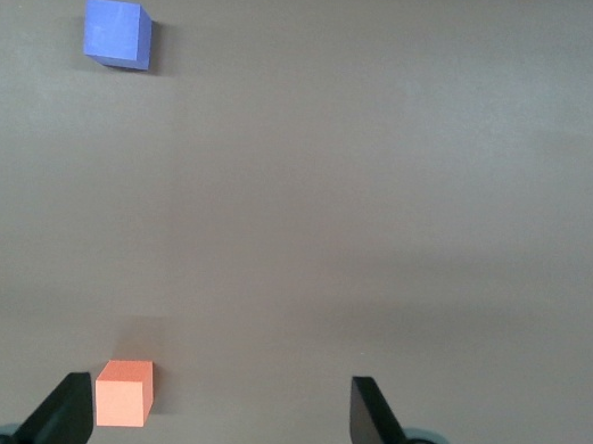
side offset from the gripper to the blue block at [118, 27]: Left by 0.135 meters
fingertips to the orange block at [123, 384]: 0.446 meters
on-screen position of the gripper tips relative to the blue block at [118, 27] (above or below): Below
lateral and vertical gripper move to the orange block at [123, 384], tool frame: Left by 0.152 meters; down by 0.188 meters
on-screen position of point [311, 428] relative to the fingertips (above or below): Below
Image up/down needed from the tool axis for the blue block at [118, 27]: Up
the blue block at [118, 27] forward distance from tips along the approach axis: 0.349 meters
